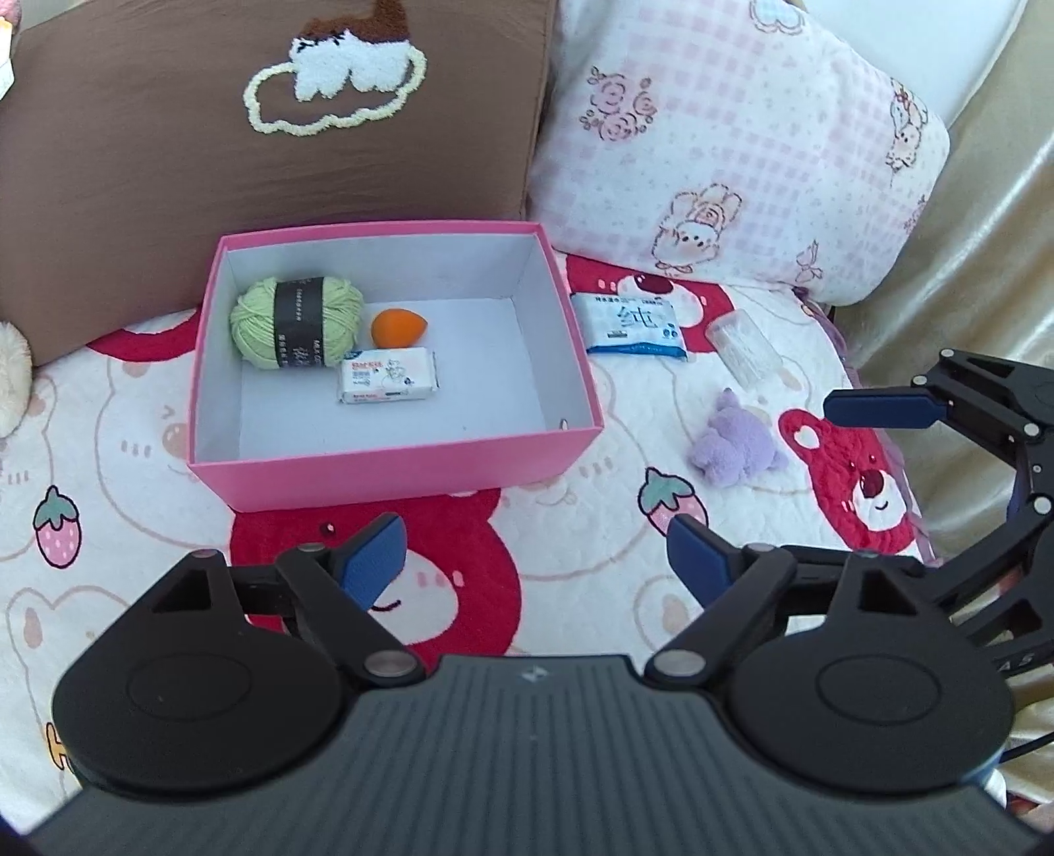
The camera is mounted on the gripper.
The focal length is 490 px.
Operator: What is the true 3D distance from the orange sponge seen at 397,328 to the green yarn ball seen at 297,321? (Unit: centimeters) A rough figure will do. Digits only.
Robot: 9
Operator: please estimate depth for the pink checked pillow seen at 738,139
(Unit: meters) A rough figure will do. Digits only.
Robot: 0.45
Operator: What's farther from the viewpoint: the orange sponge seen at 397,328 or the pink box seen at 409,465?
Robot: orange sponge
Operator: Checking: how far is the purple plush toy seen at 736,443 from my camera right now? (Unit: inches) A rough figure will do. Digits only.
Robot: 18
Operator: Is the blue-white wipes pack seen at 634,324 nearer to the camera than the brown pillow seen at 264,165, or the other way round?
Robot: brown pillow
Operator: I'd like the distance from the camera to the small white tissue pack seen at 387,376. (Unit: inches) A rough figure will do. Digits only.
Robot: 16
